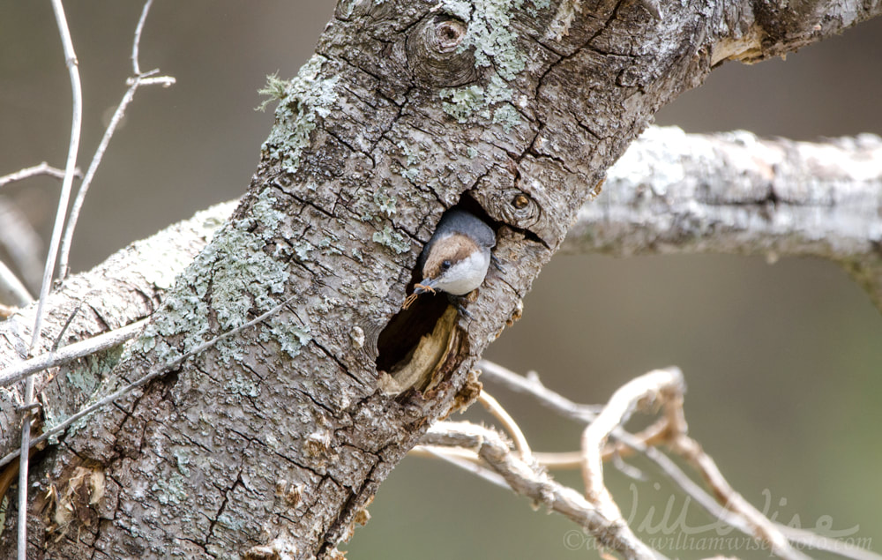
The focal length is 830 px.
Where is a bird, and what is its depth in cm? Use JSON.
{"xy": [455, 257], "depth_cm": 40.1}
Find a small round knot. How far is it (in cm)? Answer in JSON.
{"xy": [440, 52], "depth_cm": 38.1}
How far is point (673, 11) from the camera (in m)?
0.38
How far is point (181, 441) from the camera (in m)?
0.39
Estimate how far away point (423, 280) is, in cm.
41.4
